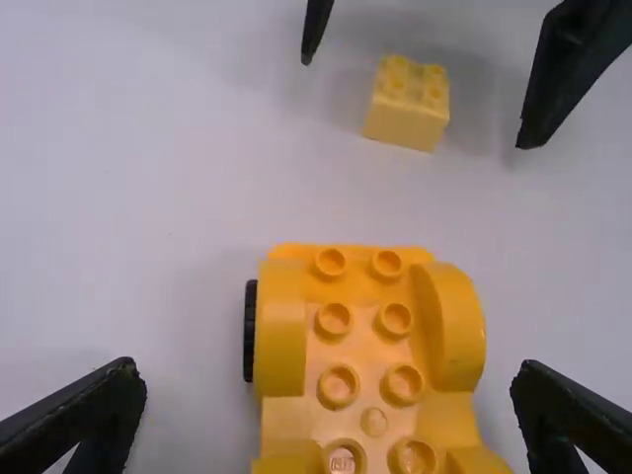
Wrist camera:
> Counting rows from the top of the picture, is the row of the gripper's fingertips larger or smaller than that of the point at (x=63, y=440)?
smaller
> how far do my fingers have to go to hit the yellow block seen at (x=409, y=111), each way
right 3.4 centimetres, then up 5.1 centimetres, then forward 9.2 centimetres
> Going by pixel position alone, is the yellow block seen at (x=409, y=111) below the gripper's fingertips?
no
